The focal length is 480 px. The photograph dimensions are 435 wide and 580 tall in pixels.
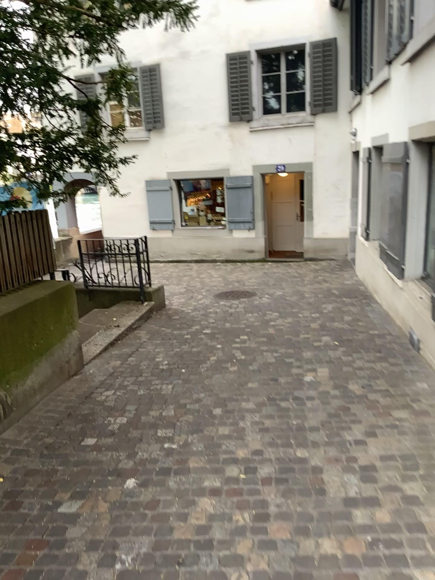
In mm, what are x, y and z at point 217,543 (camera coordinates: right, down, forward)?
(4, 1205, 2230)

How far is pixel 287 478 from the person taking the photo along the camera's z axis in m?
2.70

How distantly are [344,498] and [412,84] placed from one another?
143 inches

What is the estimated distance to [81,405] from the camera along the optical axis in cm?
392

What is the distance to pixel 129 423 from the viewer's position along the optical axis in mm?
3551

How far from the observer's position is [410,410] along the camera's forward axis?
3385 millimetres

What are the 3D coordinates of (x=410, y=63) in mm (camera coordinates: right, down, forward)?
(1732, -1970, 4309)

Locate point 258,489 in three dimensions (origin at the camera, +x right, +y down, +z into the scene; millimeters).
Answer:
(226, 1116, 2611)

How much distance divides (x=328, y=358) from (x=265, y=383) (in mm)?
769

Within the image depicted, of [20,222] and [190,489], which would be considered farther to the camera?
[20,222]

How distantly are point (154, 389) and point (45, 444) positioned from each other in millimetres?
1078

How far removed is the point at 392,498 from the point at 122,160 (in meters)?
3.30

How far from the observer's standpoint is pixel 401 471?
2658 millimetres

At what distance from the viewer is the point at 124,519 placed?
246cm

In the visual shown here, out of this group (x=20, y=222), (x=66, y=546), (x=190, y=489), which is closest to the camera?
(x=66, y=546)

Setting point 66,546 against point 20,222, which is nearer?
point 66,546

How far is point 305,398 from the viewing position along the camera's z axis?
3703 millimetres

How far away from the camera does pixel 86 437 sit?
3389 mm

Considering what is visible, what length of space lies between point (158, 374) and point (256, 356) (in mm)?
1004

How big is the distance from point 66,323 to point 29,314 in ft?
2.25

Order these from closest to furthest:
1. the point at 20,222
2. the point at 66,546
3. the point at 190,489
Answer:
the point at 66,546
the point at 190,489
the point at 20,222

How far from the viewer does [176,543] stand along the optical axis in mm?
2254
